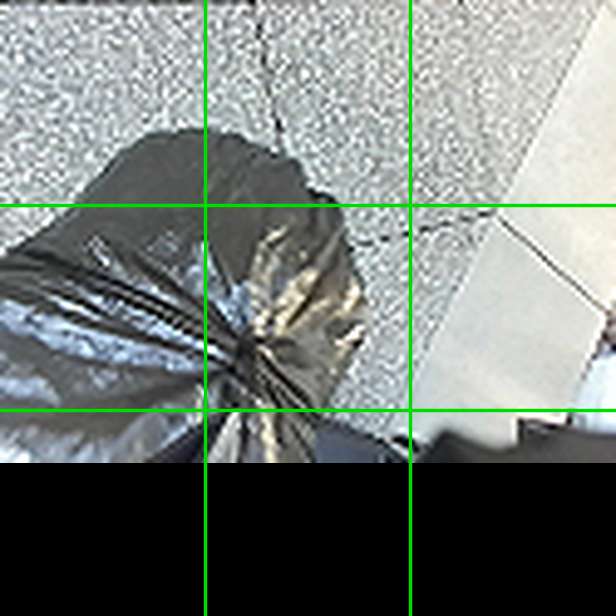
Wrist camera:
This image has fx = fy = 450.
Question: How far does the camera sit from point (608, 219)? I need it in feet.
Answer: 4.8 ft

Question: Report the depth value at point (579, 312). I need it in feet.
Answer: 4.6 ft

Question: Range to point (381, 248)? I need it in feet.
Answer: 3.6 ft

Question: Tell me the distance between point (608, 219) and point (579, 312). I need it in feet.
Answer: 1.1 ft

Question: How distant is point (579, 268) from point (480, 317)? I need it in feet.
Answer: 1.4 ft

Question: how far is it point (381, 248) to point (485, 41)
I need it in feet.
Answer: 2.3 ft

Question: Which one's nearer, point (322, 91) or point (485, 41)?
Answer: point (322, 91)

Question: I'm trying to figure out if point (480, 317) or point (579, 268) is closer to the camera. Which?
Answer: point (480, 317)

